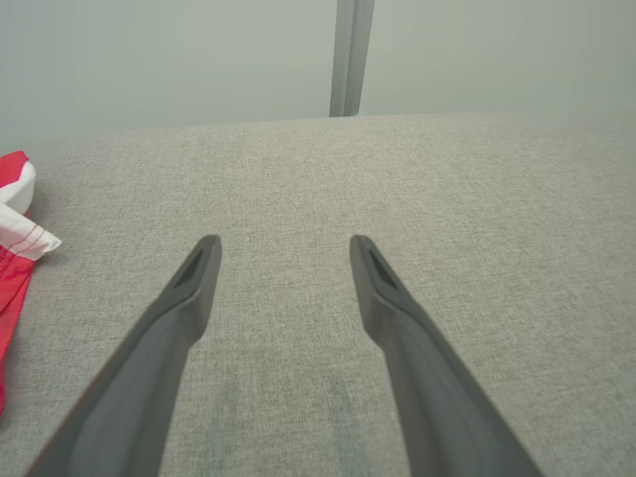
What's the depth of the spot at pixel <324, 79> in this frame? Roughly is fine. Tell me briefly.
Roughly 26 in from the viewpoint.

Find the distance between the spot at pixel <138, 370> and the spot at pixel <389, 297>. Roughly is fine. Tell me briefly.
roughly 2 in

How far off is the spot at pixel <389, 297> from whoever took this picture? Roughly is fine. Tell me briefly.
About 3 in.

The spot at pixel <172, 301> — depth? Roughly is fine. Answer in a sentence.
That's 3 in.

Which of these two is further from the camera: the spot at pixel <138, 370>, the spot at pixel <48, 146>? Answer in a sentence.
It would be the spot at pixel <48, 146>.

